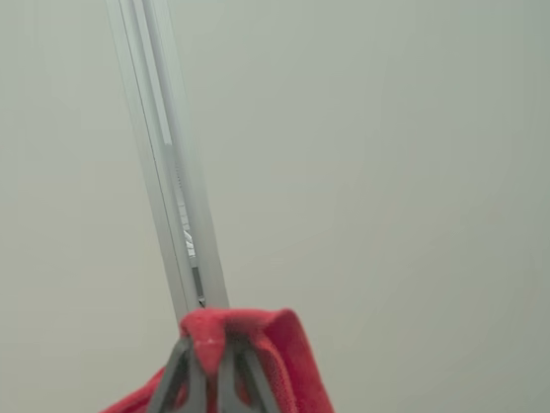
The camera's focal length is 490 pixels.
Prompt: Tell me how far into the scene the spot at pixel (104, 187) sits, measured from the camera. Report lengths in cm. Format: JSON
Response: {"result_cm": 67}

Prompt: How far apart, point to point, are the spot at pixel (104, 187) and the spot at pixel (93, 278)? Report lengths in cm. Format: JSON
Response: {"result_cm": 13}

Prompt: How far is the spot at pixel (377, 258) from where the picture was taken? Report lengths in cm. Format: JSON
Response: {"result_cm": 68}

